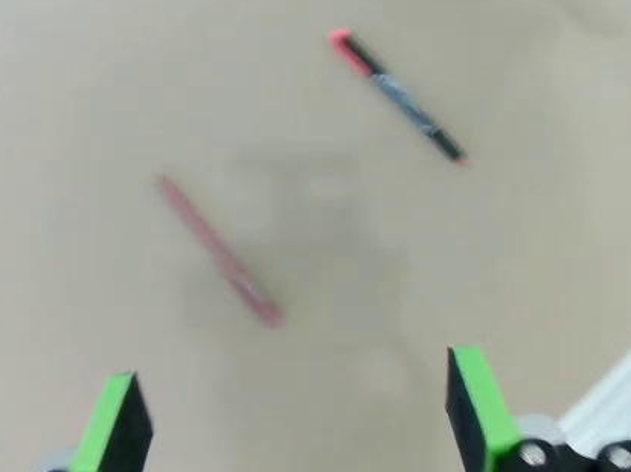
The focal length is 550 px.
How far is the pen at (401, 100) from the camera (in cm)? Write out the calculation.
True size: about 13.9 cm
Opposite edges: (335, 31), (461, 163)
Apparent size = sqrt((461 - 335)^2 + (163 - 31)^2) = 182 px
Distance from the camera = focal length * true size / apparent size = 550 * 13.9 / 182 = 42.0 cm
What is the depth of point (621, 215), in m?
0.402
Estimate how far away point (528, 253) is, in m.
0.407
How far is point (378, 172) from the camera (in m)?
0.412
